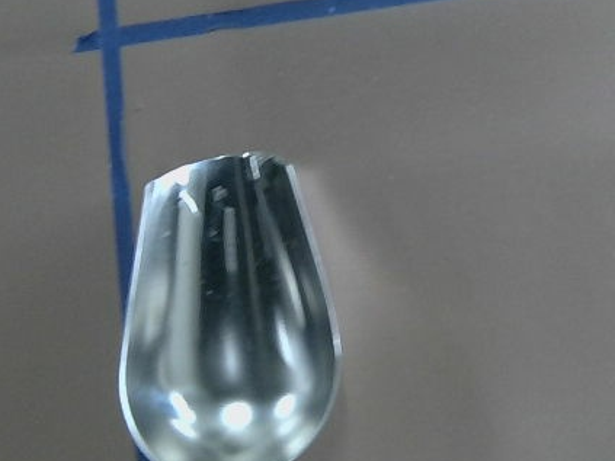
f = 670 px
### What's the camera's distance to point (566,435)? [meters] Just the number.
0.306

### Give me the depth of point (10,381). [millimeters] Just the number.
358

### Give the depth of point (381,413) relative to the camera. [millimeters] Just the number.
322

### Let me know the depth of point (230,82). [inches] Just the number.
13.3

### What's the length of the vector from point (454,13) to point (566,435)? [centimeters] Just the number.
20.6

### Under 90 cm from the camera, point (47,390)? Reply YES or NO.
YES

